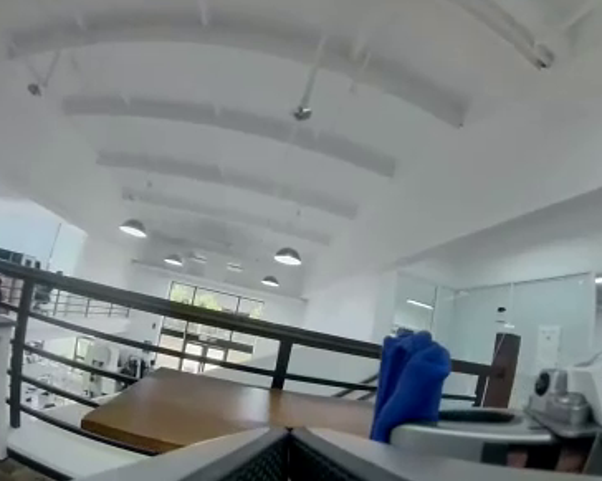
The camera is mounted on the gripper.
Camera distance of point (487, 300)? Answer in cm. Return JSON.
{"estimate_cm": 365.2}

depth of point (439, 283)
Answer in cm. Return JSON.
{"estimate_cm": 438.0}

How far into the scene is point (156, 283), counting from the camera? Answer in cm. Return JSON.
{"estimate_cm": 611.8}

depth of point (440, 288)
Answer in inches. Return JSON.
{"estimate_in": 172.5}

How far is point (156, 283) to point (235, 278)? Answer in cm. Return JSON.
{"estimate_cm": 223.7}

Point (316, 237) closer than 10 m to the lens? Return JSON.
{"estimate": true}

